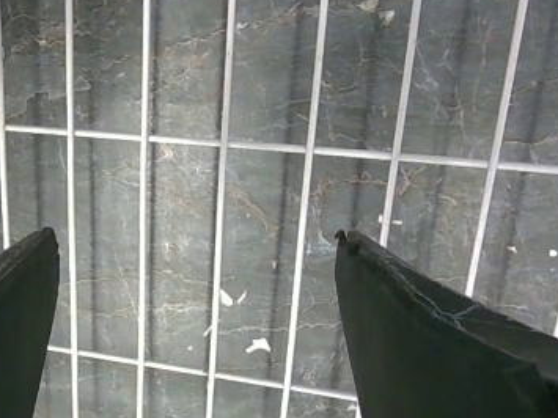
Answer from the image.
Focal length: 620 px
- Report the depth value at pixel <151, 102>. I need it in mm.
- Approx. 238 mm
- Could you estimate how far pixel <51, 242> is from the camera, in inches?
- Approx. 5.4 in
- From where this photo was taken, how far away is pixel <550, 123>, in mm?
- Approx. 221 mm
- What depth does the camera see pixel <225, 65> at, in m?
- Approx. 0.228 m
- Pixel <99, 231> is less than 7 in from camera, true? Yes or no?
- No
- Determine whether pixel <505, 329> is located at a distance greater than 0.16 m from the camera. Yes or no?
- No
